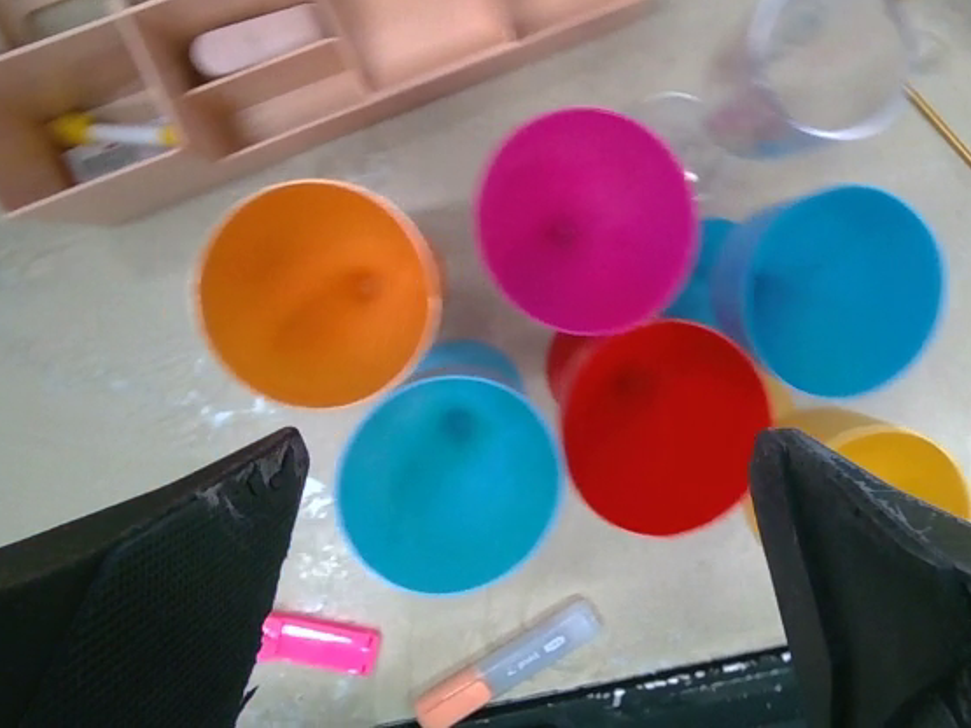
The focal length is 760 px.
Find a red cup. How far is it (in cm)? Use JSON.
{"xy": [656, 387], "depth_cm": 31.4}
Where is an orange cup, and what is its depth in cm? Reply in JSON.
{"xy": [317, 277], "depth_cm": 34.9}
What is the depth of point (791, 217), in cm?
29.5
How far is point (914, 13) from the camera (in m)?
0.460
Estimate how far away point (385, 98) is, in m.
0.385
